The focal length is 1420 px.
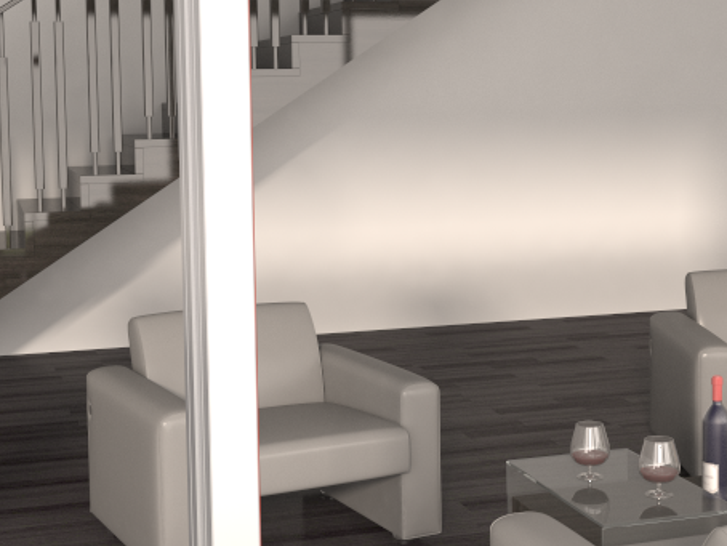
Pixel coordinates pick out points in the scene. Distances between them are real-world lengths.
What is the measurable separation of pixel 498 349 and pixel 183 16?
6.49 metres

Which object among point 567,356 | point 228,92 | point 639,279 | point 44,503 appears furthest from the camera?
point 639,279

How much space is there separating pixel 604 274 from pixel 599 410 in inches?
110

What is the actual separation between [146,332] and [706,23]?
552 centimetres

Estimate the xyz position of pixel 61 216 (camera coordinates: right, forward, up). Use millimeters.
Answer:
(-1512, 7196, 285)

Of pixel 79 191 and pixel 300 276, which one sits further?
pixel 300 276

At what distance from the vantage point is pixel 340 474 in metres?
4.40

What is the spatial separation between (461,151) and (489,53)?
633mm

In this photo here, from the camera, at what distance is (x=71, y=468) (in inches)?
225

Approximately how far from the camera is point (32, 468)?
573cm

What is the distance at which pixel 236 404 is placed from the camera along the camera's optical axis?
1631mm

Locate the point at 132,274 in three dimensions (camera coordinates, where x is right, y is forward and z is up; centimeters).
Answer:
(-134, 833, -1)

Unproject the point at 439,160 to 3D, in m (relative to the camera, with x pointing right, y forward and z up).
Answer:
(0.47, 8.75, 0.69)

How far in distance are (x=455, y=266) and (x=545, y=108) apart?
45.5 inches

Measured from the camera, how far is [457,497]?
5.18 metres

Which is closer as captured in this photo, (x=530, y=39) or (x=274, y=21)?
(x=274, y=21)

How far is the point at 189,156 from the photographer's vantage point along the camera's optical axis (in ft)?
5.44

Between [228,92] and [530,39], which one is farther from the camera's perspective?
[530,39]

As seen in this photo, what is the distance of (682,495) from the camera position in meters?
3.90

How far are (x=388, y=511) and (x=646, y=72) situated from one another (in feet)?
16.9

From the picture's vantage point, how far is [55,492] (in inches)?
212

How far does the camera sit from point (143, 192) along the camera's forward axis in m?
7.30

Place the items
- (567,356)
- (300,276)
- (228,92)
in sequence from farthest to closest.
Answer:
(300,276) → (567,356) → (228,92)
